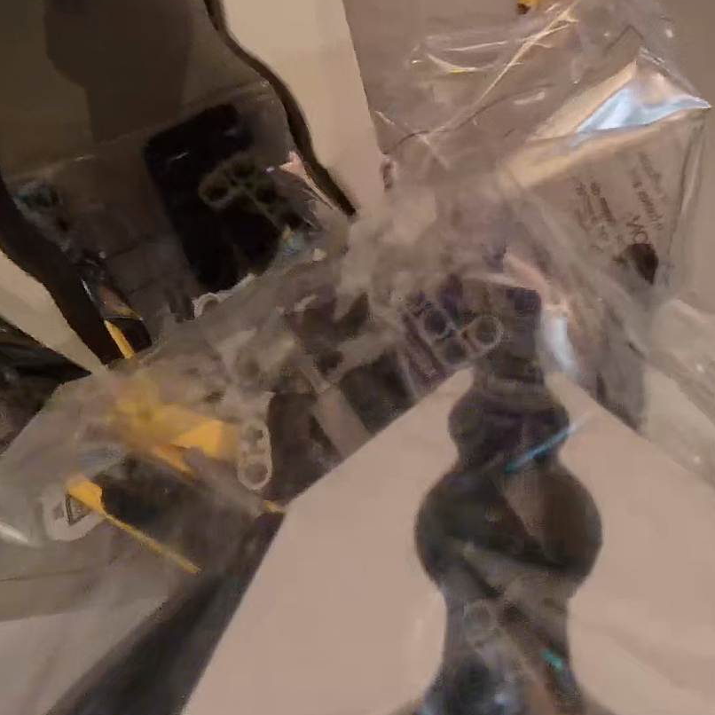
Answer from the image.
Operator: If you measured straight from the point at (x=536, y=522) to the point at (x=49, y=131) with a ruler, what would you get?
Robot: 161 millimeters
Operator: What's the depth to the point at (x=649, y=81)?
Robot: 163 millimeters
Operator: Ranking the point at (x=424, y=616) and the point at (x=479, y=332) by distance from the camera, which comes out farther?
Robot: the point at (x=479, y=332)
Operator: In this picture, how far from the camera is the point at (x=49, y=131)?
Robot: 201 millimeters
